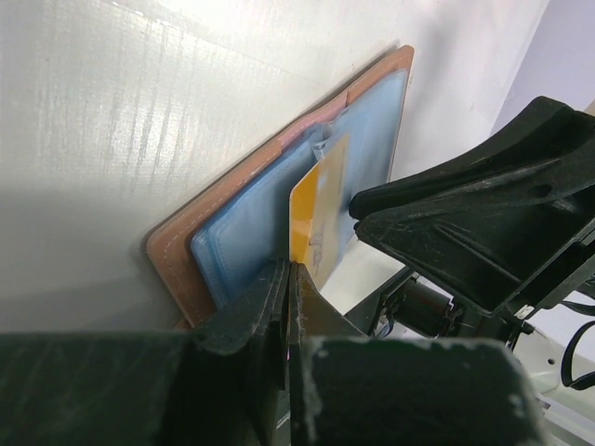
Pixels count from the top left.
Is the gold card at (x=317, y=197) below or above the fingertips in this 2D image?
In the 2D image, the gold card at (x=317, y=197) is above the fingertips.
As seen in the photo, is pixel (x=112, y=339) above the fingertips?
No.
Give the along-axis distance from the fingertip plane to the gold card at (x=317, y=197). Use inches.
The gold card at (x=317, y=197): 1.0in.
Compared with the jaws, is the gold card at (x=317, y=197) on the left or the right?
For the gold card at (x=317, y=197), it's right.
